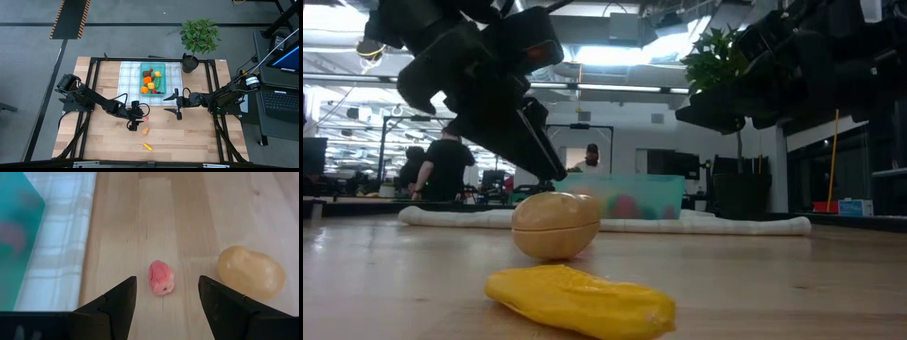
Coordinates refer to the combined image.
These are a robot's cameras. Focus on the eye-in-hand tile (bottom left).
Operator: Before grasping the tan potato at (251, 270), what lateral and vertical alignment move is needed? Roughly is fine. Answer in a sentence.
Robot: The move is 75 mm right and 1 mm up.
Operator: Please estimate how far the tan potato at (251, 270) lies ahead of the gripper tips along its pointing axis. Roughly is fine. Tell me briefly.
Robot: Still 20 mm.
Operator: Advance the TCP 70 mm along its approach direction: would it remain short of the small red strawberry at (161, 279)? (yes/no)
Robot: No.
